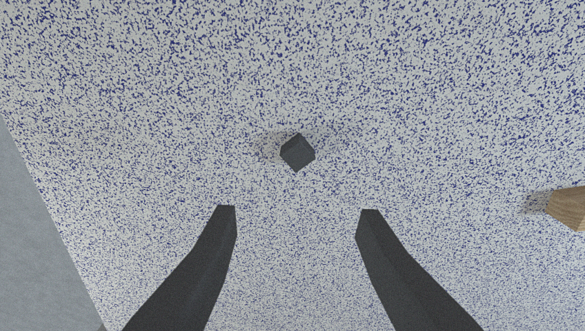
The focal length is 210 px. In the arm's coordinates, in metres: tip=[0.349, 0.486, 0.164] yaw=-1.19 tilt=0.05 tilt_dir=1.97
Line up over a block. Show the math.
Block: at (297, 152)
Going straight down, the gripper lands at: (297, 149)
Gap right in the image ≈ 0.000 m
Gap up in the image ≈ -0.004 m
Image right, in the arm's axes = (cos(yaw), sin(yaw)) = (cos(-1.19), sin(-1.19)) = (0.372, -0.928)
Image up, in the arm's axes = (-sin(yaw), cos(yaw)) = (0.928, 0.372)
Move = gap right × image right + gap up × image up = 0.000 × (0.372, -0.928) + (-0.004) × (0.928, 0.372) = (-0.004, -0.001) m
New position = tip + move = (0.349, 0.486) + (-0.004, -0.001) = (0.345, 0.485) m
Length of the move = √((-0.004)² + (-0.001)²) = 0.004 m
Lined up to begin with (within 0.02 m)? 0.004 < 0.02, so yes
